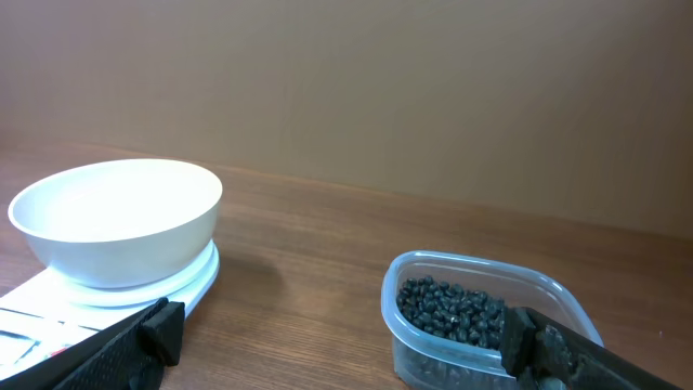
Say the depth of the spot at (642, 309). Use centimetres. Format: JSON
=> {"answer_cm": 40.5}
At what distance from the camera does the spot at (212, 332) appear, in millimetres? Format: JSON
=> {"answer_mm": 317}
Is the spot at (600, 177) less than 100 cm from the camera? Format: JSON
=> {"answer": true}
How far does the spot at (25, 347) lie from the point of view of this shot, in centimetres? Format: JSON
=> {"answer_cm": 26.3}
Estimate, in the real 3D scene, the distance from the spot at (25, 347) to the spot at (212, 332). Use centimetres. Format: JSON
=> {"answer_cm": 13.4}
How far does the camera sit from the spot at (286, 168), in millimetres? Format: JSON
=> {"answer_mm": 650}
